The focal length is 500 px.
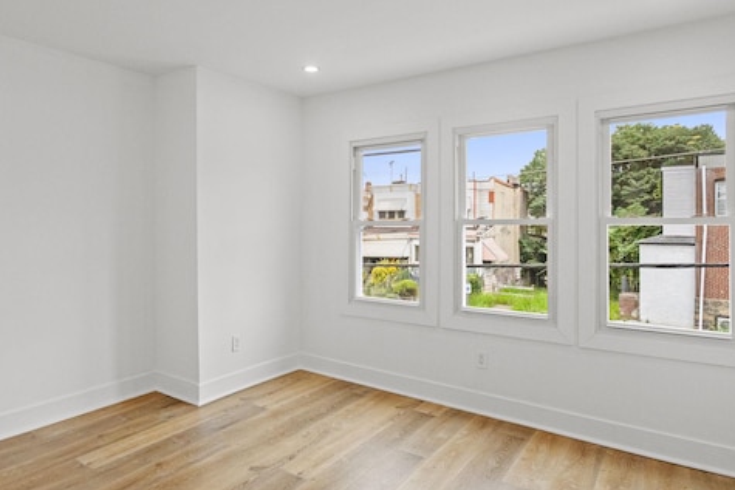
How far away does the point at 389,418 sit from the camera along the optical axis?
357 centimetres

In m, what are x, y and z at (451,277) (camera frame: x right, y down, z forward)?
(0.63, 0.24, 3.87)

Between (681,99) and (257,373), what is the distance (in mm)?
3614

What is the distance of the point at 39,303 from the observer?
326 cm

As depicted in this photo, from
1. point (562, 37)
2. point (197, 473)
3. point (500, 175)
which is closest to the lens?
point (197, 473)

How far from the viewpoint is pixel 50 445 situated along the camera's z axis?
298 cm

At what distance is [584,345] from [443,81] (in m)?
2.15

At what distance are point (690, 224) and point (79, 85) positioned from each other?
13.5 feet

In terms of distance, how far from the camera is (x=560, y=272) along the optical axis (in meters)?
3.42

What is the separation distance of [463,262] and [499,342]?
0.65m

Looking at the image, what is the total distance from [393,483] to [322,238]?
2350mm

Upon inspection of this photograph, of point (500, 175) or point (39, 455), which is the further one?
point (500, 175)

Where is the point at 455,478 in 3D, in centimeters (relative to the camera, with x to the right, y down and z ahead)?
(47, 126, 277)

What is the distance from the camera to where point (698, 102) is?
9.84 feet

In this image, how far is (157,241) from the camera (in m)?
3.96

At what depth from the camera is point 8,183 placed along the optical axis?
10.0 feet

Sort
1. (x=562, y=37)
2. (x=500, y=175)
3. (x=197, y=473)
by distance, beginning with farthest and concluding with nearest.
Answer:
1. (x=500, y=175)
2. (x=562, y=37)
3. (x=197, y=473)

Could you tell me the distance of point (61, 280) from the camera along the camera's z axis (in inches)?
133

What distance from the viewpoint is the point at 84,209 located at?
3494 millimetres

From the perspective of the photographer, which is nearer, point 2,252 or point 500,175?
point 2,252

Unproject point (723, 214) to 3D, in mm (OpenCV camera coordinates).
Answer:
(2052, -184, 3033)

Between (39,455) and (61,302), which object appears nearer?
(39,455)

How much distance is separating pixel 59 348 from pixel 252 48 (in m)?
2.49
